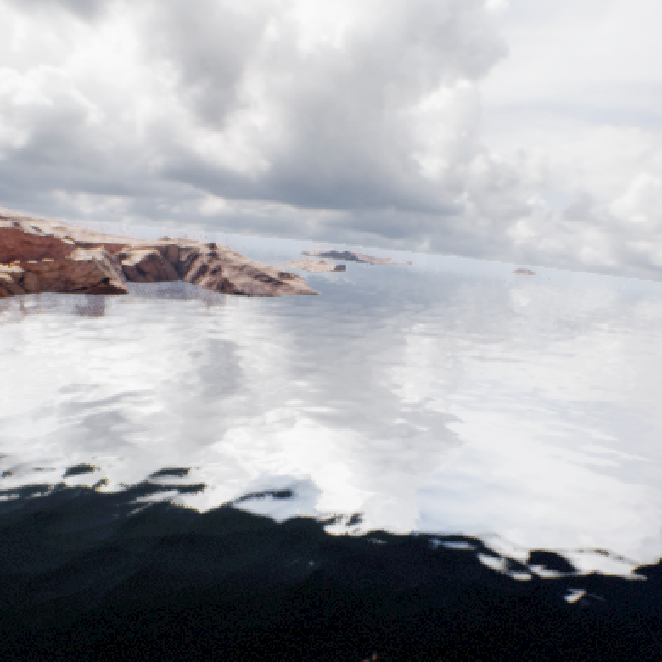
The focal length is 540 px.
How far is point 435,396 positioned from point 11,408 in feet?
154

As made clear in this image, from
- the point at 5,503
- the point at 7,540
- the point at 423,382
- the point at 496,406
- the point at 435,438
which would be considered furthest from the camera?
the point at 423,382

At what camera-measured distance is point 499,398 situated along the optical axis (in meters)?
70.7

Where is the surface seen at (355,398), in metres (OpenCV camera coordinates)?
(3.01, 8.32, 65.17)

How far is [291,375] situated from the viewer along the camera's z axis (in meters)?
72.0

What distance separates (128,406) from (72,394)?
22.6 feet

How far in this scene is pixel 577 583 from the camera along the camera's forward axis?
1259 inches

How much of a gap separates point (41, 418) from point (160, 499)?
1988 cm

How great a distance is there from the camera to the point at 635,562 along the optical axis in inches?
1367

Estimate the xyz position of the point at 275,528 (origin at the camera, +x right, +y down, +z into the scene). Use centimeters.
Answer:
(-372, 1339, 3533)

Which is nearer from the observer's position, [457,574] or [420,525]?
[457,574]

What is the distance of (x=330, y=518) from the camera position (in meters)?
37.2

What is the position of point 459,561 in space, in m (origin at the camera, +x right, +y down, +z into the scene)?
(8.27, 14.86, 33.27)

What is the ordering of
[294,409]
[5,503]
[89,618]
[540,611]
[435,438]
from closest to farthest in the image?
[89,618] < [540,611] < [5,503] < [435,438] < [294,409]

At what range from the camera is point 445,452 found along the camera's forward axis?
5094 cm

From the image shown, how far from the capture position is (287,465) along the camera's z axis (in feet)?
147

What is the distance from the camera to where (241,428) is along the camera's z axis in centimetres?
5241

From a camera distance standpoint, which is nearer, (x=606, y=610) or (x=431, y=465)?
(x=606, y=610)

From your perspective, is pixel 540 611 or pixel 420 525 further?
pixel 420 525

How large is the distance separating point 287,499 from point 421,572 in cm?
1186

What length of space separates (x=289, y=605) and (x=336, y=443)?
23.2m

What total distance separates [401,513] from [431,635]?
491 inches

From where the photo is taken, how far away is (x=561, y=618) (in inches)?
1123
